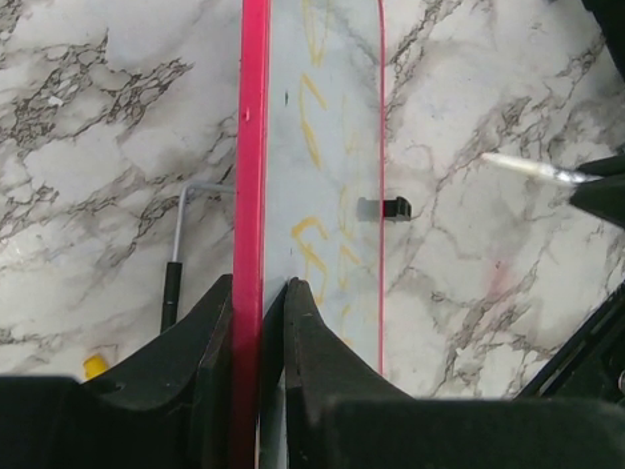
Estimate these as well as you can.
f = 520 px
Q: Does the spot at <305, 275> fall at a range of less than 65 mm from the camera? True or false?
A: False.
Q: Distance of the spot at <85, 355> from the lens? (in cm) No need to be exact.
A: 32 cm or so.
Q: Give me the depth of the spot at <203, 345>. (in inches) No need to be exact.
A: It's roughly 4 in from the lens.
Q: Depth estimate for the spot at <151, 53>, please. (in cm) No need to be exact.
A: Around 34 cm.
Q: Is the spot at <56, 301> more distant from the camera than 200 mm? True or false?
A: True.
